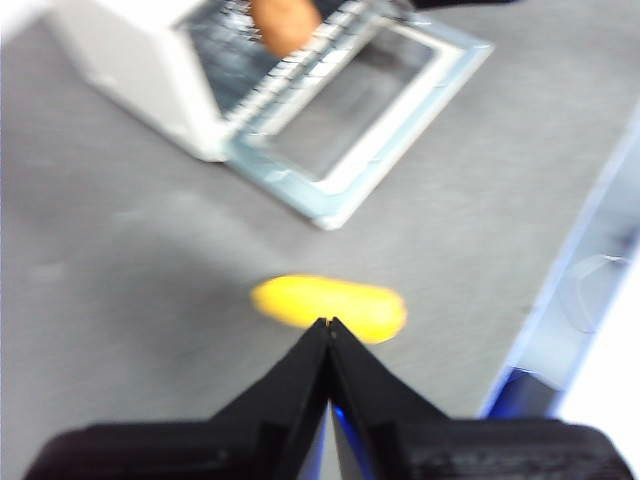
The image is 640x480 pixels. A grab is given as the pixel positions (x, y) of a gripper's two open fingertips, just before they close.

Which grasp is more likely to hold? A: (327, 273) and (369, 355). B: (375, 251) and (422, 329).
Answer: A

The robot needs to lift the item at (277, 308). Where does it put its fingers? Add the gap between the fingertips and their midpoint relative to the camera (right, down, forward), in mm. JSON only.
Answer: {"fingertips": [[320, 336], [336, 276]], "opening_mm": 61, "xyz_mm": [1, 62, 434]}

